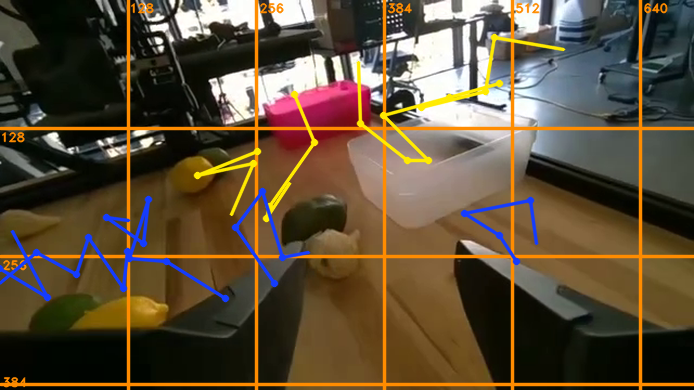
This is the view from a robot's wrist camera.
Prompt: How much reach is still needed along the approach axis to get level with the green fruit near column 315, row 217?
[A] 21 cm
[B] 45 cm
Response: [A] 21 cm

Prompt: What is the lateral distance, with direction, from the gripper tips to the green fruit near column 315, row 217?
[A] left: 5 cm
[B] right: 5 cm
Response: [A] left: 5 cm

